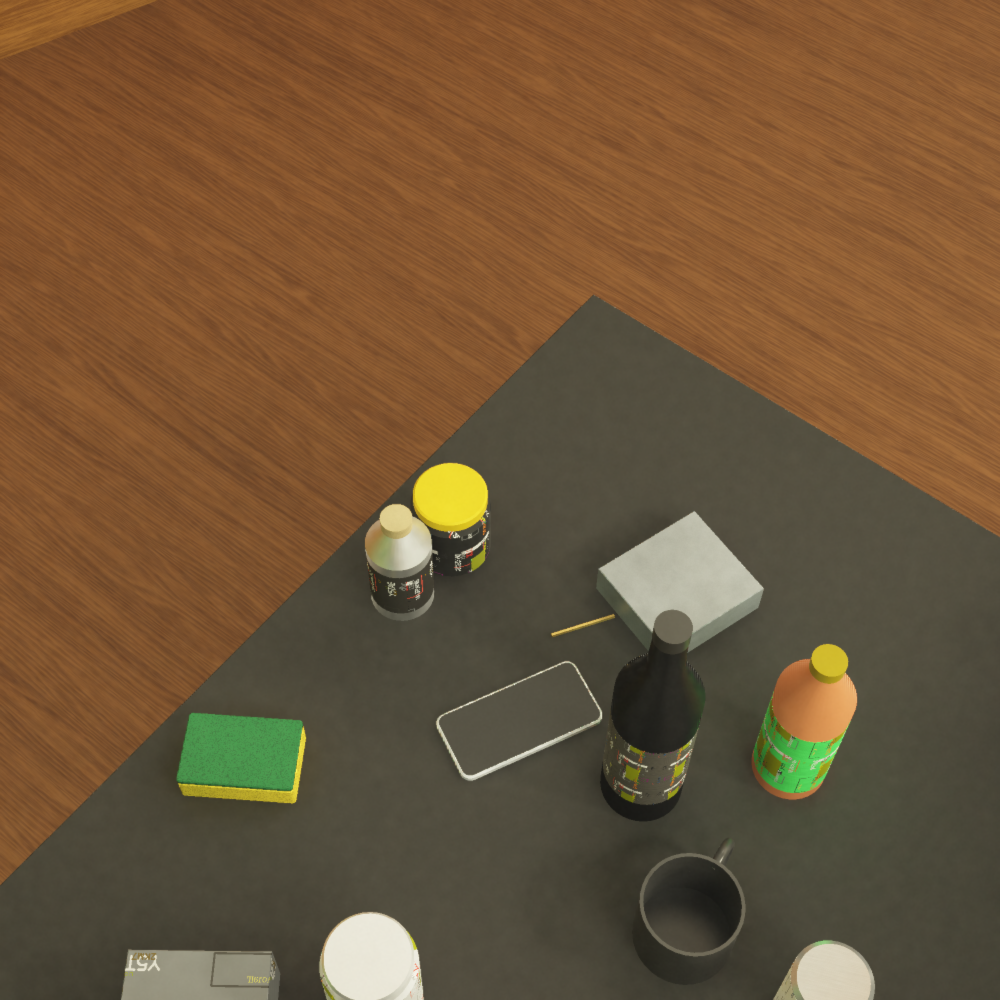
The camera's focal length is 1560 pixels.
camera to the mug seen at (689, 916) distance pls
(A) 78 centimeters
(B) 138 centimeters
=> (B)
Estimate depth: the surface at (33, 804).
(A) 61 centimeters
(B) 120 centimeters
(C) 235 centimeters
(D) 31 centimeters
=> (C)
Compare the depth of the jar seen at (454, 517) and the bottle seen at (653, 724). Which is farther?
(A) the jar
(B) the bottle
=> (A)
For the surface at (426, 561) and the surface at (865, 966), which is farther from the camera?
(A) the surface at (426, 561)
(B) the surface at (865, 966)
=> (A)
